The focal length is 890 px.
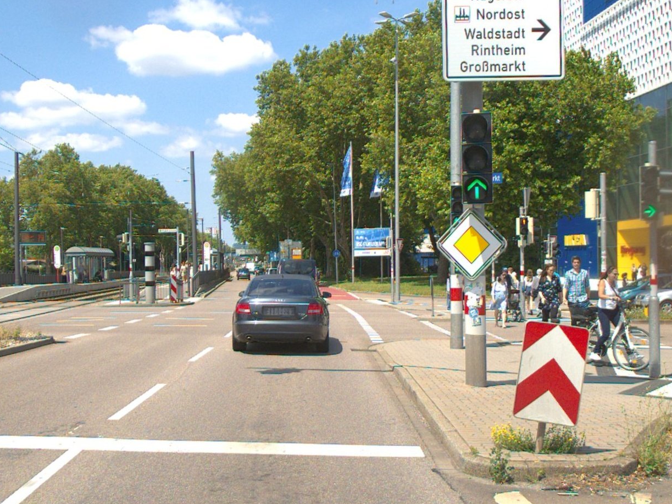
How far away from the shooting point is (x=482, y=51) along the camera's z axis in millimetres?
11423

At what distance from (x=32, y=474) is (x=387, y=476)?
2707mm

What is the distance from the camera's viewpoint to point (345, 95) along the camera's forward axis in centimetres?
7201

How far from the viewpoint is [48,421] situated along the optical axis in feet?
29.1

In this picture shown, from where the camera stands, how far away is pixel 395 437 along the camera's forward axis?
8427mm

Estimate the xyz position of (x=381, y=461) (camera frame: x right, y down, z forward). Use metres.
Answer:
(0.37, 1.66, 7.35)

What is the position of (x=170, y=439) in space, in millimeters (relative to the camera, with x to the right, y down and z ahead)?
(-1524, 1643, 8069)

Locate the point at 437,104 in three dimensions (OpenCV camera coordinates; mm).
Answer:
(6027, -8387, 53509)

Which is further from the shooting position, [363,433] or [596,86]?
[596,86]

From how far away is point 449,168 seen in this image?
53.4 m

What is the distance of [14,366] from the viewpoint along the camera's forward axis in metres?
13.6

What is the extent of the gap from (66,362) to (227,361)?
2.64m

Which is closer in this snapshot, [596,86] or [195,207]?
[596,86]

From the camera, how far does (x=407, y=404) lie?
10466mm

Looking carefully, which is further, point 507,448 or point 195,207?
point 195,207

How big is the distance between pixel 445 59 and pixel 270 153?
67059 mm

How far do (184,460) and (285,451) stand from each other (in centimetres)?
88

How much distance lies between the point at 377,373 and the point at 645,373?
4.42 meters

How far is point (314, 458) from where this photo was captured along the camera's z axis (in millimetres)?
7394

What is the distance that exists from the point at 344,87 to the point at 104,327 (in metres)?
53.5

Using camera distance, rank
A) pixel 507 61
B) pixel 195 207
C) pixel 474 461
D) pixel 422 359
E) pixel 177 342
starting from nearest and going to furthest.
pixel 474 461
pixel 507 61
pixel 422 359
pixel 177 342
pixel 195 207

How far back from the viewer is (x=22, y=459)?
7.05 meters

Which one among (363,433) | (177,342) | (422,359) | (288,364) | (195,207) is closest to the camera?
(363,433)
